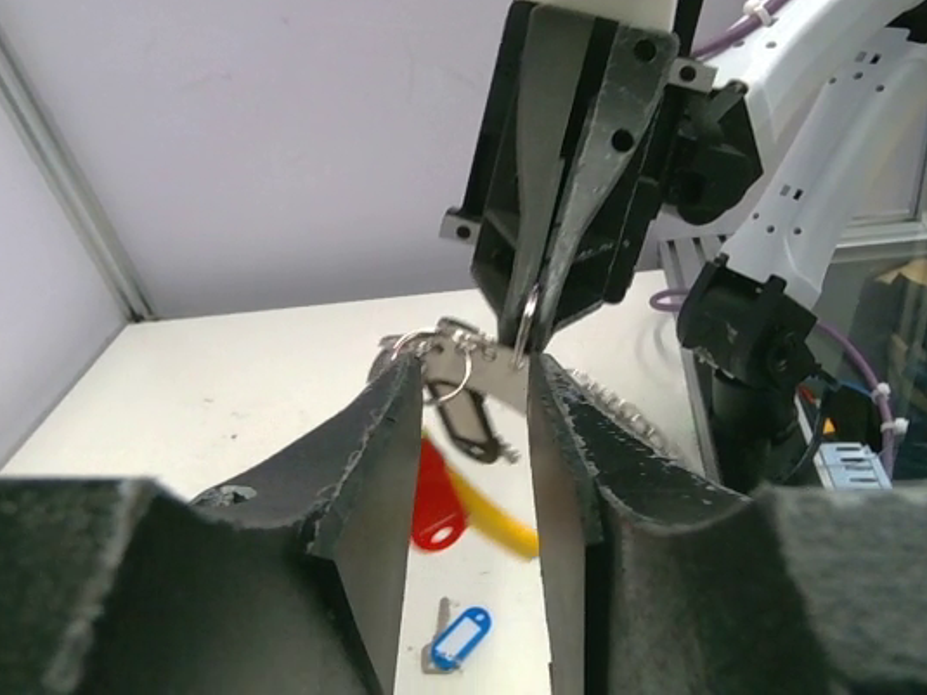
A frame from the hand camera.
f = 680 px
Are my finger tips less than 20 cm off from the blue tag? no
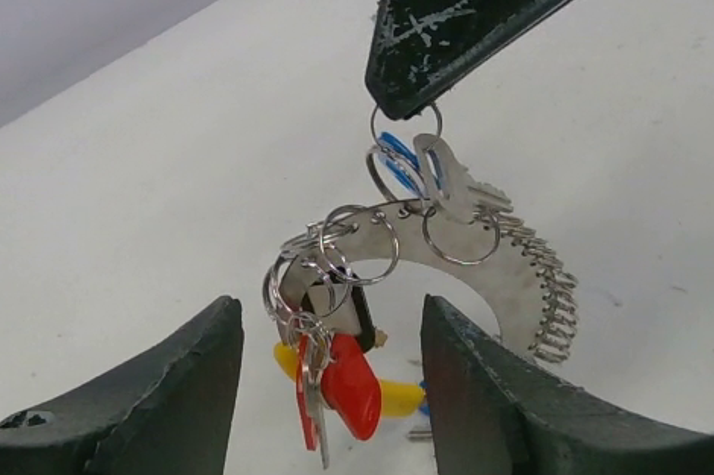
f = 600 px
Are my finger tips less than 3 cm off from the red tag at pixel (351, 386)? no
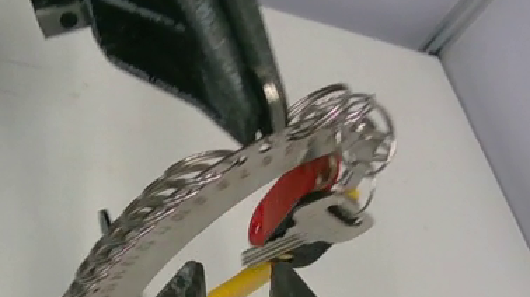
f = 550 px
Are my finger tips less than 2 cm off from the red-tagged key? no
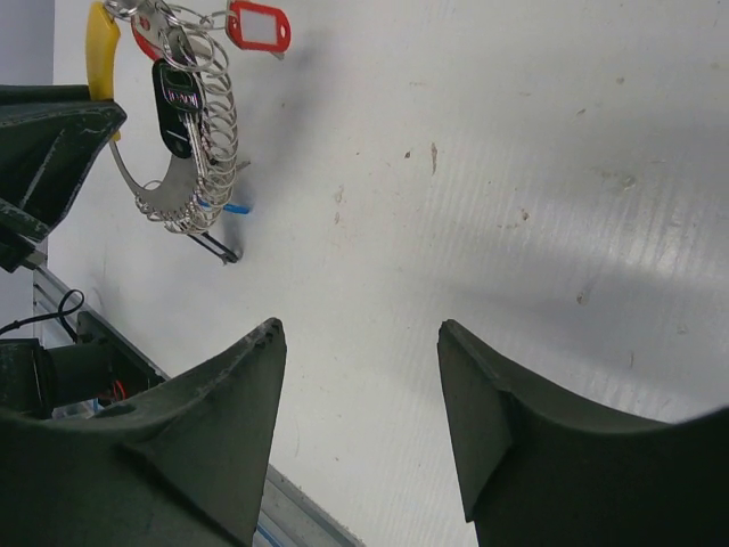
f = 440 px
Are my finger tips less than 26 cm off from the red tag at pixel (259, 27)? yes
